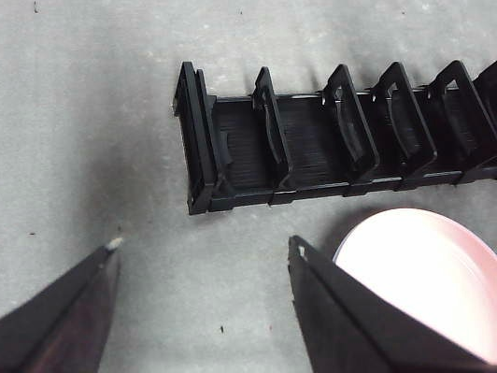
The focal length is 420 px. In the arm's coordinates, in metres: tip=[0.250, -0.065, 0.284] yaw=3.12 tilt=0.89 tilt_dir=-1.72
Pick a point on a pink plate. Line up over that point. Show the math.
Pink plate: pixel (413, 265)
Spot straight below the gripper: (156, 344)
Offset right in the picture ~ 0.249 m
Offset up in the picture ~ 0.073 m
Picture right, in the arm's axes = (cos(yaw), sin(yaw)) = (cos(3.12), sin(3.12)) = (-1.000, 0.022)
Picture up, in the arm's axes = (-sin(yaw), cos(yaw)) = (-0.022, -1.000)
Move = offset right * picture right + offset up * picture up = 0.249 * (-1.000, 0.022) + 0.073 * (-0.022, -1.000) = (-0.251, -0.068) m
Target = tip + move = (0.250, -0.065) + (-0.251, -0.068) = (-0.001, -0.133) m
Length of the move = sqrt((-0.251)**2 + (-0.068)**2) = 0.260 m
Lined up before moving (within 0.02 m)? 0.260 >= 0.02, so no
